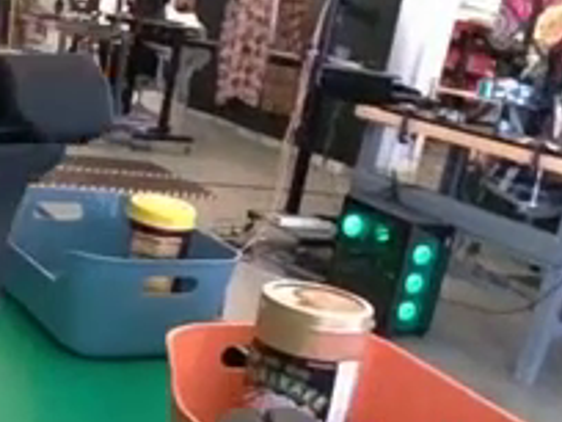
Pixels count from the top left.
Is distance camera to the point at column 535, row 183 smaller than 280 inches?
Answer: Yep.
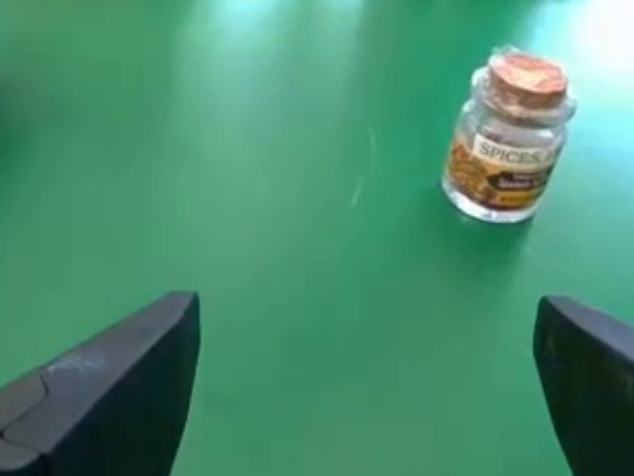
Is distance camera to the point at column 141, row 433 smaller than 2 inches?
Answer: Nope.
